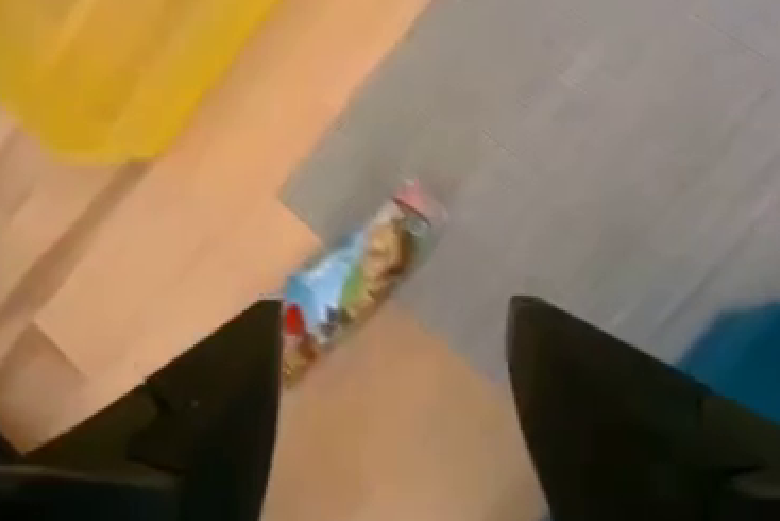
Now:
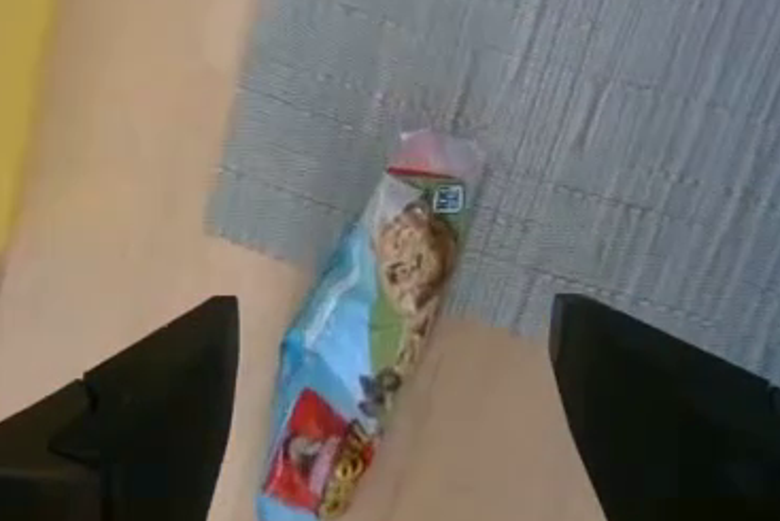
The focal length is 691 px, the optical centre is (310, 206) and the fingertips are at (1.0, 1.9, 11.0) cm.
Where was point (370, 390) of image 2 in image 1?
[331, 318]
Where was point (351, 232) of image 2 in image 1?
[359, 229]
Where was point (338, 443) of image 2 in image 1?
[301, 341]
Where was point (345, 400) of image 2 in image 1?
[313, 318]
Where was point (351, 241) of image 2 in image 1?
[357, 233]
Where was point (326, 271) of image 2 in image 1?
[335, 245]
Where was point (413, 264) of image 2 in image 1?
[384, 251]
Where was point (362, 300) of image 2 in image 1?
[347, 263]
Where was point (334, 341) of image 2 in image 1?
[321, 282]
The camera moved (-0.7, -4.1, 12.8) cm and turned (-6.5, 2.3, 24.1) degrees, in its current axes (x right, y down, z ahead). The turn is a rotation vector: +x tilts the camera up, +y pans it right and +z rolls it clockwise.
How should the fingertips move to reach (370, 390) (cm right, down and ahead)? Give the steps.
Same point in image 1: (331, 318)
Lens distortion: small
Without the rotation = (331, 318) rotated by (6.5, -2.3, -24.1) degrees = (331, 228)
Shift in y = 228 - 390 = -162 px
Pixels from centre = 228 - 206 = 22 px
Depth = (focal length · move down - pixels from centre · move ahead) / shift = (691 · (-4.1) - 22 · 12.8) / (-162) = (-2833.1 - 281.6) / (-162) = -3114.7 / (-162) = 19.2 cm
Right of the camera = (x - centre x) · depth / focal length = (370 - 310) · 19.2 / 691 = 1.7 cm
Down from the camera = (y - centre y) · depth / focal length = (390 - 206) · 19.2 / 691 = 5.1 cm
Offset = (right, down, depth) - fingertips = (1.7, 5.1, 19.2) - (1.0, 1.9, 11.0) = (0.7, 3.2, 8.2) cm
Would the fingertips close on that exact spot? no
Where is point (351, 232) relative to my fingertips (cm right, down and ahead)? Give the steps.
Same point in image 1: (359, 229)
Lens distortion: small
Without the rotation = (359, 229) rotated by (6.5, -2.3, -24.1) degrees = (321, 136)
Shift in y = 136 - 232 = -96 px
Pixels from centre = 136 - 206 = -70 px
Depth = (focal length · move down - pixels from centre · move ahead) / shift = (691 · (-4.1) - (-70) · 12.8) / (-96) = (-2833.1 - (-896)) / (-96) = -1937.1 / (-96) = 20.2 cm
Right of the camera = (x - centre x) · depth / focal length = (351 - 310) · 20.2 / 691 = 1.2 cm
Down from the camera = (y - centre y) · depth / focal length = (232 - 206) · 20.2 / 691 = 0.8 cm
Offset = (right, down, depth) - fingertips = (1.2, 0.8, 20.2) - (1.0, 1.9, 11.0) = (0.2, -1.1, 9.2) cm
Would the fingertips close on that exact spot? no
